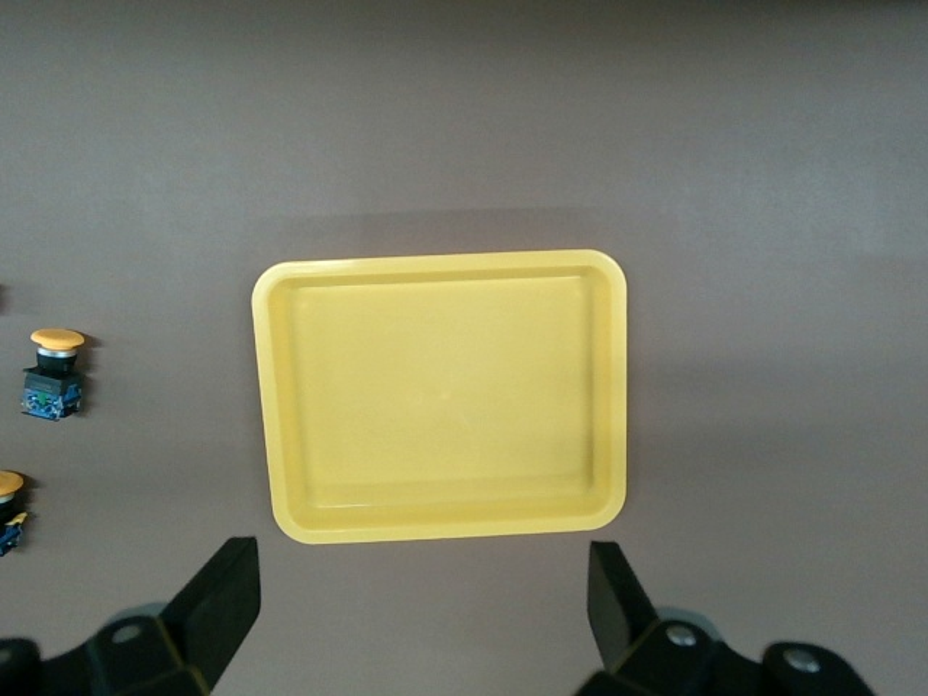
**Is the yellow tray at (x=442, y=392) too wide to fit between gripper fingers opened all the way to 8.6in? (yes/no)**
yes

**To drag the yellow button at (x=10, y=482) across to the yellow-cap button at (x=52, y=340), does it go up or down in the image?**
up

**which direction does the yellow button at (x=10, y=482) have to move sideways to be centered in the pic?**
right

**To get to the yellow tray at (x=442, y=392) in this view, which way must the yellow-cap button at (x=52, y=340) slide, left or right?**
right

